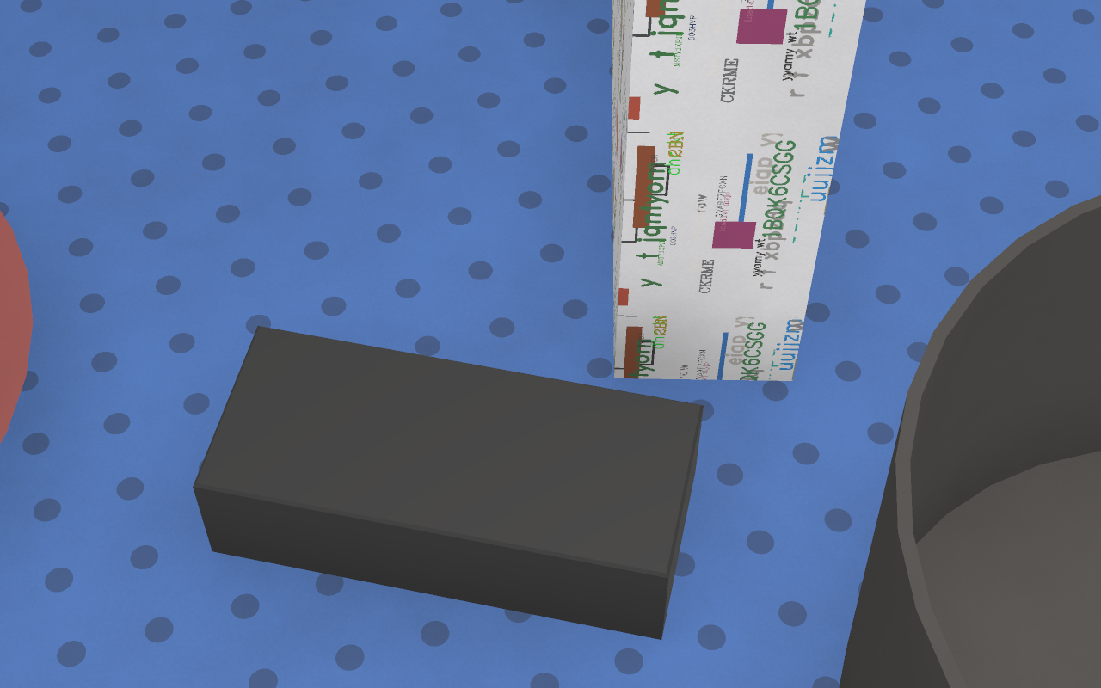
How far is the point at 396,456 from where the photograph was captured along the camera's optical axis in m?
0.454

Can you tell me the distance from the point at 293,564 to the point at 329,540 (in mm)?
21

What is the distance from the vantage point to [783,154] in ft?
1.423

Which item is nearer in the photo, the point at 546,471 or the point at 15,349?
the point at 546,471

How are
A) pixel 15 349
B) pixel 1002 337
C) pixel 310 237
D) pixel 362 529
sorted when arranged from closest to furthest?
pixel 1002 337 < pixel 362 529 < pixel 15 349 < pixel 310 237

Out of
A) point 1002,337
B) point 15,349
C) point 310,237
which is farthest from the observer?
point 310,237

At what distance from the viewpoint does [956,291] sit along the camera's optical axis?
1.745 ft

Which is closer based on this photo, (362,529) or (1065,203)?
(362,529)

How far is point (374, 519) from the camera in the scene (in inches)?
17.44

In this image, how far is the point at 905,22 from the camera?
0.603 meters

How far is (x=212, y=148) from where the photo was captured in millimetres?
567

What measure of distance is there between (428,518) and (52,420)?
0.129 m

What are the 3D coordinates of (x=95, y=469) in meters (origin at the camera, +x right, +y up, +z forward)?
(-0.128, -0.035, 0.492)

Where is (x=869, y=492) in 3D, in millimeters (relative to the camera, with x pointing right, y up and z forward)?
(89, -41, 488)

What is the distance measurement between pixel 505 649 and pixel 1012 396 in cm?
14.7

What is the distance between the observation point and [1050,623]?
0.459m

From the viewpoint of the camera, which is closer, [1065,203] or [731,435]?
[731,435]

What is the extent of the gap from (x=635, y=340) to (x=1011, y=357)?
11.1 cm

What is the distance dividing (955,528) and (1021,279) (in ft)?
0.325

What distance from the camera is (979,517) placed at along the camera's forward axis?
0.479m

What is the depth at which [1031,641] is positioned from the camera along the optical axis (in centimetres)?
45.6

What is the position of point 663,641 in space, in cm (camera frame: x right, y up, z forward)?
(3.0, -7.8, 46.0)

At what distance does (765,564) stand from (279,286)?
17.1 cm
